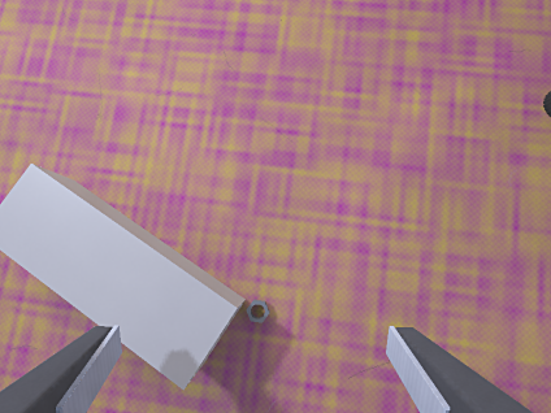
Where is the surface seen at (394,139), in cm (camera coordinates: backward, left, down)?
(-17.2, -6.0, -3.4)

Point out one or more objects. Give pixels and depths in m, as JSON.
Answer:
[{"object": "block", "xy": [113, 272], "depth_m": 0.132}, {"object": "nut", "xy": [257, 318], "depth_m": 0.154}]

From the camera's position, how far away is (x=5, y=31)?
0.187 meters

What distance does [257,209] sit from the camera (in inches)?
6.58

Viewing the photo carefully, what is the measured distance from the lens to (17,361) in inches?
6.15

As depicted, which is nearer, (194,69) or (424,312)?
(424,312)

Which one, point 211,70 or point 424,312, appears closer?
point 424,312

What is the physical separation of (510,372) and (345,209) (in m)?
0.103

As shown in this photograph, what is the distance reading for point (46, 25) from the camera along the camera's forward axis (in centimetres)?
18.8

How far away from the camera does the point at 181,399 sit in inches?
6.00

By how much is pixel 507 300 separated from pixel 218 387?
0.463ft

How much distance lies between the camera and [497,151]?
0.559 ft

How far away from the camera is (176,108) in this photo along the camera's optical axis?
177 millimetres

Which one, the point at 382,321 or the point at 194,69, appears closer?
the point at 382,321

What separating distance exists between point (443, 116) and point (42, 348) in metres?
0.234

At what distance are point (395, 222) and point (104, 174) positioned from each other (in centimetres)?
15.3

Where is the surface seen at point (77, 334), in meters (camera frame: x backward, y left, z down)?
(-0.158, 0.099, 0.064)

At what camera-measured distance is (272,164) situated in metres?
0.171
